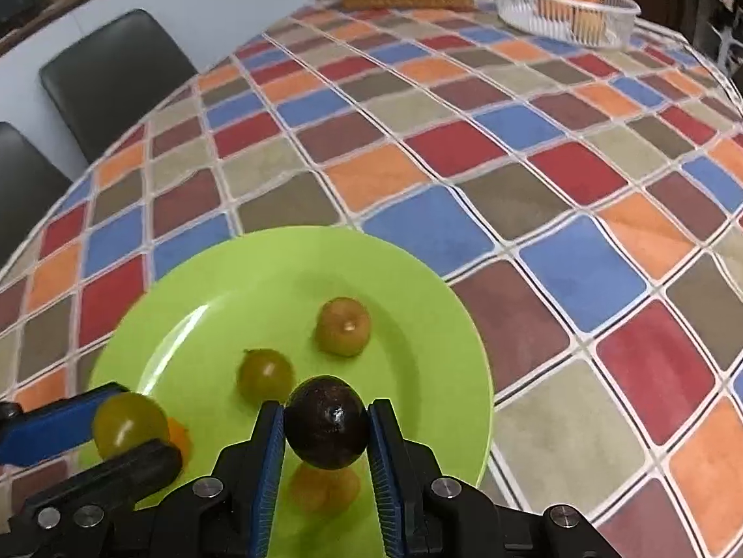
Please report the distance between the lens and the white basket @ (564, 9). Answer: about 0.387 m
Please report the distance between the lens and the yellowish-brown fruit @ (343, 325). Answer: about 0.191 m
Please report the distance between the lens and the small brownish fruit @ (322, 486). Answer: about 0.150 m
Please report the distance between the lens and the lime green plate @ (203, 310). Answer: about 0.238 m
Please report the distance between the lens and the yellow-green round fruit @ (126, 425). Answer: about 0.117 m
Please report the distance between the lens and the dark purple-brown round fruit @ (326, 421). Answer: about 0.109 m
